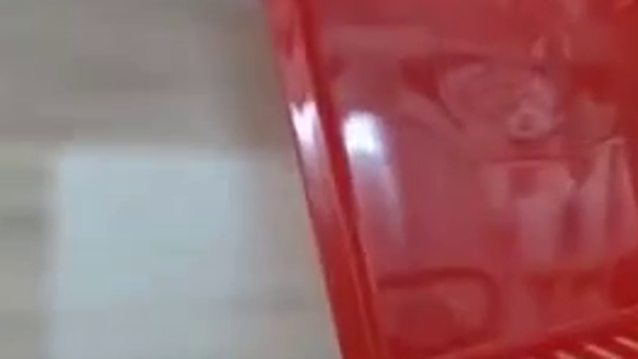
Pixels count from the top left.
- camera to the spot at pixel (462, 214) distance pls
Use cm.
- 17 centimetres
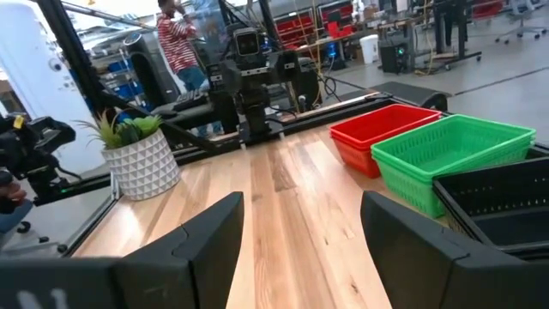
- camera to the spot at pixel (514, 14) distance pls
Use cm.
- 346 centimetres
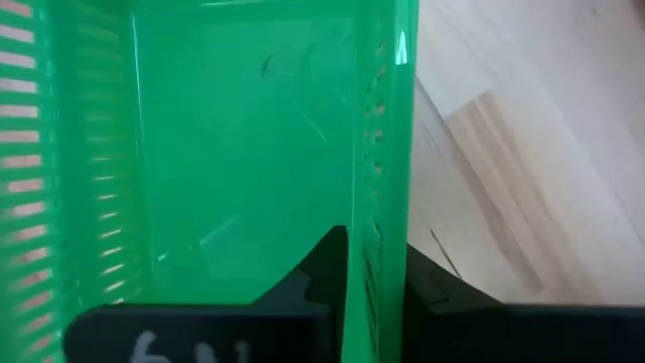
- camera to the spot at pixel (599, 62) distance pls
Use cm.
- 15 centimetres
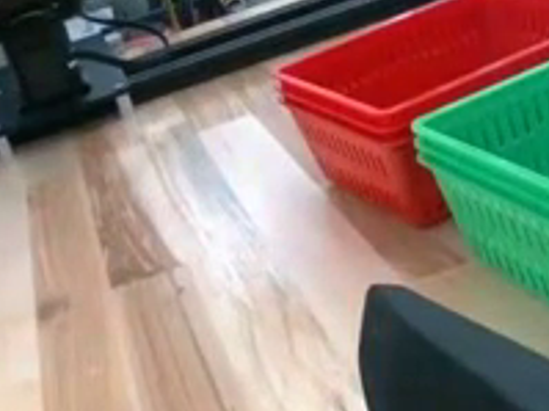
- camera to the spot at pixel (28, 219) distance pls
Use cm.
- 61 centimetres
